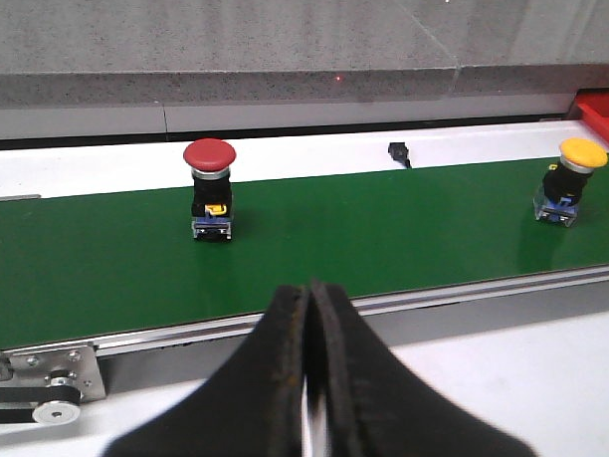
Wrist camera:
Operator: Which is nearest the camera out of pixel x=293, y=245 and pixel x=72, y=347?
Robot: pixel x=72, y=347
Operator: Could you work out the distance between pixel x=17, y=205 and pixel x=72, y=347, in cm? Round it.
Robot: 15 cm
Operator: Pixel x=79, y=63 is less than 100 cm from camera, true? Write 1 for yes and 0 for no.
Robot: 1
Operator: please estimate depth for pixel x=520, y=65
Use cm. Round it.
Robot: 64 cm
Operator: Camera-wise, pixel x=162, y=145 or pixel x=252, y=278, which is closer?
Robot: pixel x=252, y=278
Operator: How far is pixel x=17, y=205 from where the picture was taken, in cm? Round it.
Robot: 41 cm
